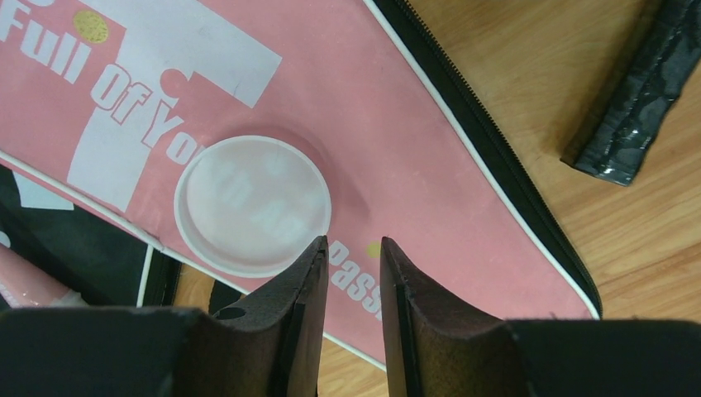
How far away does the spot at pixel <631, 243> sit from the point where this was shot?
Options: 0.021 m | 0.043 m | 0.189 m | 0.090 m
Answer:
0.189 m
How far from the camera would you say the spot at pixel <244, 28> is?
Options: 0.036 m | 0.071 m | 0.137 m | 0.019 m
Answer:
0.137 m
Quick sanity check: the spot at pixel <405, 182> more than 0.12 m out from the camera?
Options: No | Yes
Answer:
Yes
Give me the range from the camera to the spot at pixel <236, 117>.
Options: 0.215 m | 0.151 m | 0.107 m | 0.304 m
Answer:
0.151 m
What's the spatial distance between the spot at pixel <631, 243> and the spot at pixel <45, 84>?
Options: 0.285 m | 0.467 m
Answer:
0.285 m
